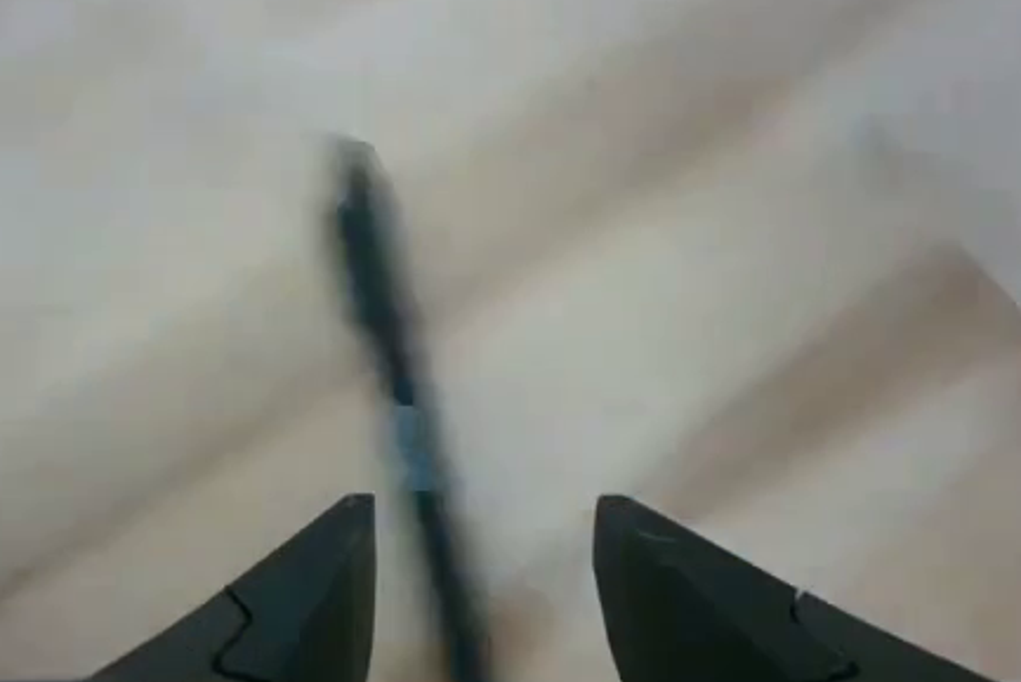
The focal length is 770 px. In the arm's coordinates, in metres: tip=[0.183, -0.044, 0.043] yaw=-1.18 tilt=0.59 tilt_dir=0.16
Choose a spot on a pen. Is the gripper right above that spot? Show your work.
Pen: pixel (409, 435)
Going straight down, the gripper lands at: (432, 540)
Gap right in the image ≈ -0.005 m
Gap up in the image ≈ 0.023 m
Image right, in the arm's axes = (cos(yaw), sin(yaw)) = (cos(-1.18), sin(-1.18)) = (0.381, -0.925)
Image up, in the arm's axes = (-sin(yaw), cos(yaw)) = (0.925, 0.381)
Move = gap right × image right + gap up × image up = -0.005 × (0.381, -0.925) + 0.023 × (0.925, 0.381) = (0.019, 0.013) m
New position = tip + move = (0.183, -0.044) + (0.019, 0.013) = (0.202, -0.031) m
Distance to move = √(0.019² + 0.013²) = 0.023 m
Lined up (within 0.02 m)? 0.023 ≥ 0.02, so no
